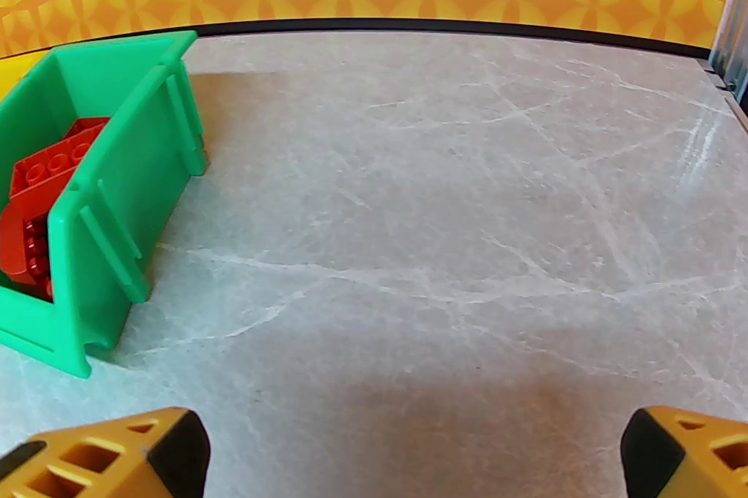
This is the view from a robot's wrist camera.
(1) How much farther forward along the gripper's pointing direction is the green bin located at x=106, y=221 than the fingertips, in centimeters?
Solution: ~9.0 cm.
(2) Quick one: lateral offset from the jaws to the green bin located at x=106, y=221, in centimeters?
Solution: Left 12.3 cm.
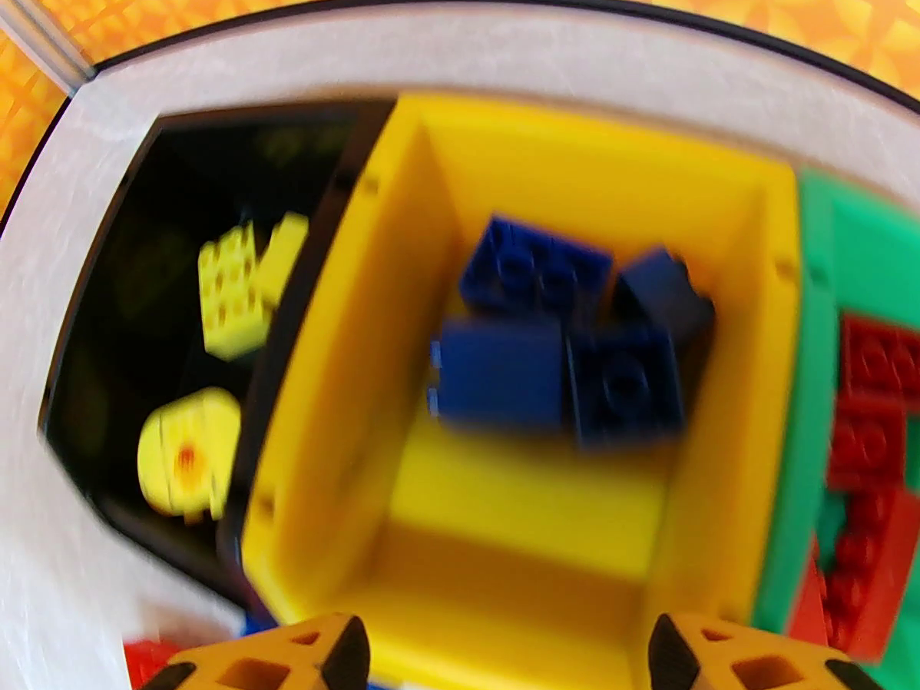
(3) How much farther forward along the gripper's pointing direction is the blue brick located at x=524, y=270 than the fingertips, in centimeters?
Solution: ~11.7 cm.
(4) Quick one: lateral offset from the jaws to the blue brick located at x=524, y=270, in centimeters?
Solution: Right 0.8 cm.
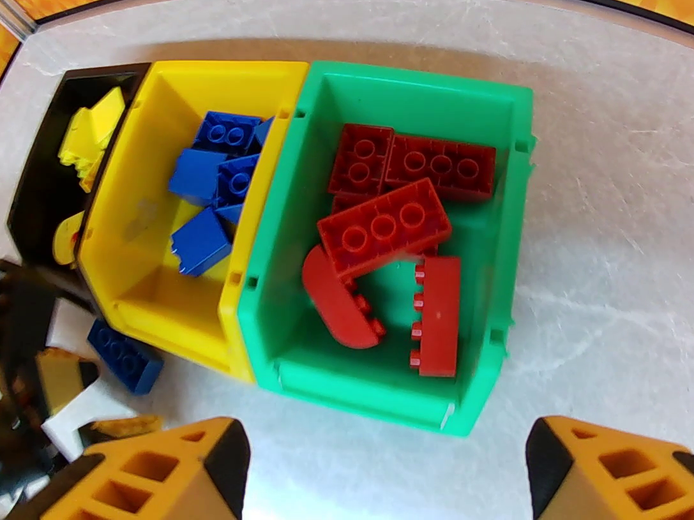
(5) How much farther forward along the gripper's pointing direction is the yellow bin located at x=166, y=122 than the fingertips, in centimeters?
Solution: ~20.8 cm.
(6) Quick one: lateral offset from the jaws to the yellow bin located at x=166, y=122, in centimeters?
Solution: Left 14.6 cm.
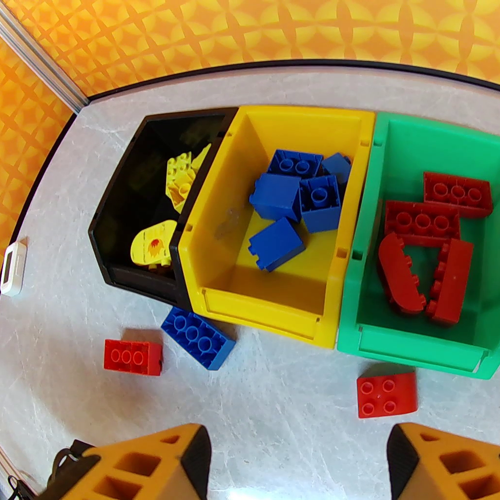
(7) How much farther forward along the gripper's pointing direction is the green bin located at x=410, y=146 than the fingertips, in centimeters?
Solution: ~20.3 cm.
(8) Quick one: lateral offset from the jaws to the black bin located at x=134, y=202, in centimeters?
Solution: Left 16.6 cm.
